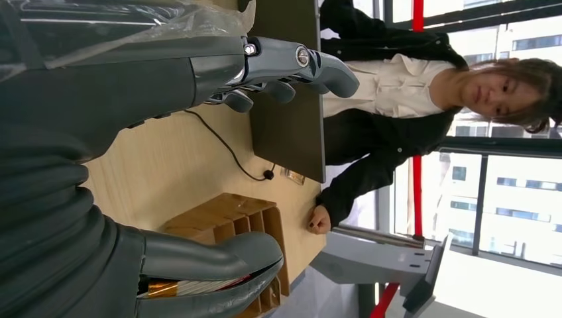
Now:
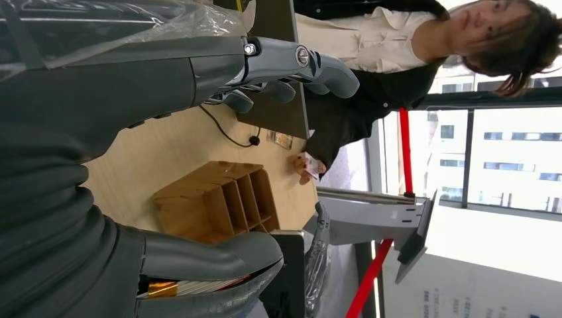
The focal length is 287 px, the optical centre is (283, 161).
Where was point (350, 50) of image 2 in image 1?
[368, 93]
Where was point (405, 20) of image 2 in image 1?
[424, 67]
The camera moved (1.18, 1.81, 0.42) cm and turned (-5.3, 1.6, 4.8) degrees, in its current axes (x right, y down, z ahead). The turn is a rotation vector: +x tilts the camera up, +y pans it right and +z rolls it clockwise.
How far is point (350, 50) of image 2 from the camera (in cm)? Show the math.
Match in image 1: (368, 93)
Lens distortion: small
Without the rotation = (368, 93) rotated by (5.3, -1.6, -4.8) degrees = (354, 58)
Disparity in y = 58 − 50 = 8 px, too small to triangulate
Depth by eye ≈ 75.3 cm
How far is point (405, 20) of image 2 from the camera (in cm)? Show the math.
Match in image 1: (424, 67)
Lens distortion: small
Without the rotation = (424, 67) rotated by (5.3, -1.6, -4.8) degrees = (410, 26)
Disparity in y = 26 − 20 = 6 px, too small to triangulate
Depth by eye ≈ 69.3 cm
